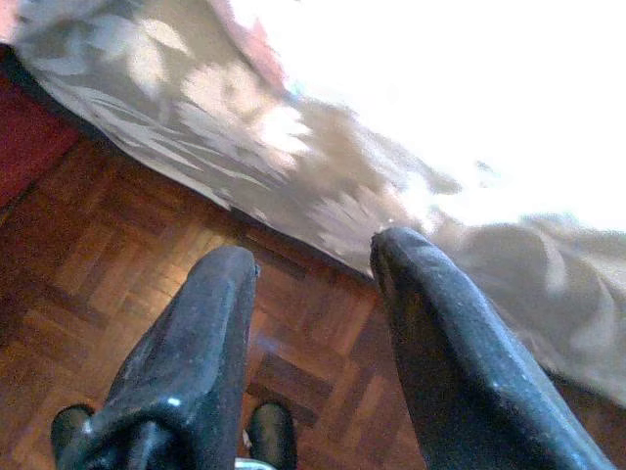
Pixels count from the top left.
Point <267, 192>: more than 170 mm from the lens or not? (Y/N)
Y

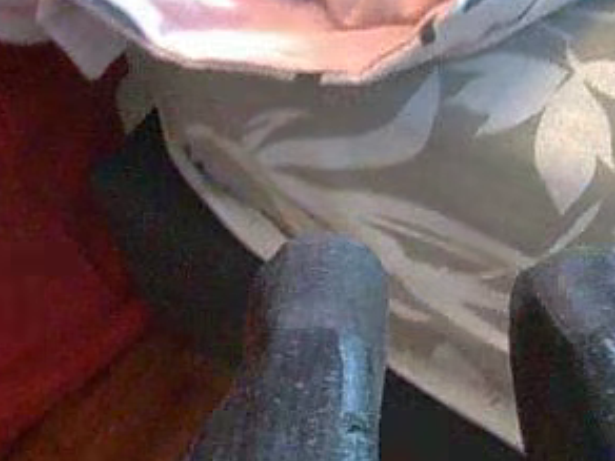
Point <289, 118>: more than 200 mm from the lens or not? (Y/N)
Y

